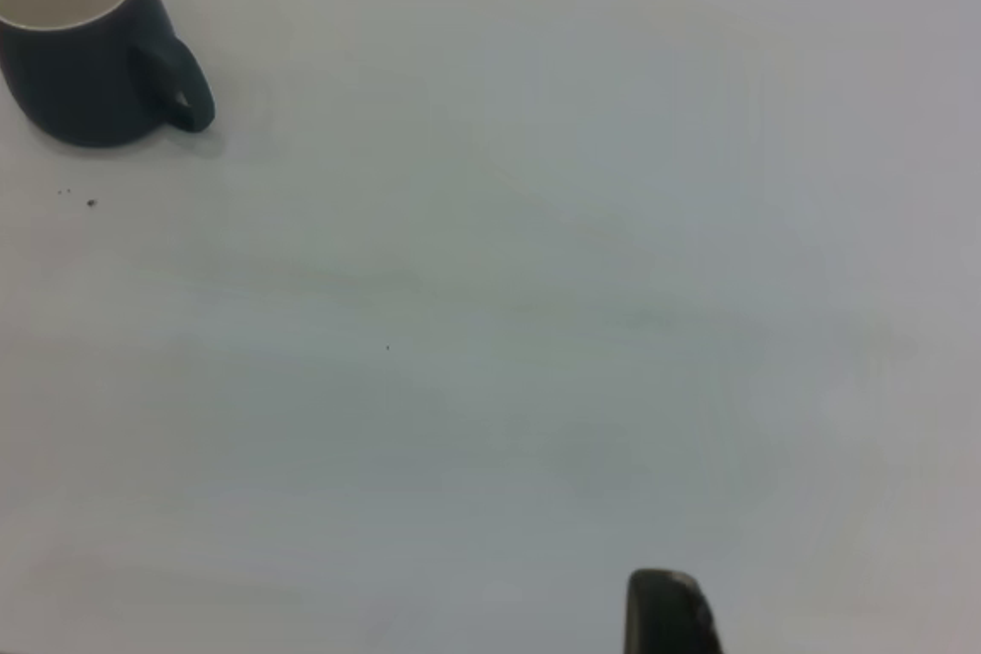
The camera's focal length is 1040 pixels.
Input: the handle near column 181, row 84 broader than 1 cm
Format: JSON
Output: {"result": true}
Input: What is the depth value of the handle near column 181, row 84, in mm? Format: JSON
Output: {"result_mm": 548}
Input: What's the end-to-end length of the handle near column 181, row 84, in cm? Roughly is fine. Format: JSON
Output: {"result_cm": 6}
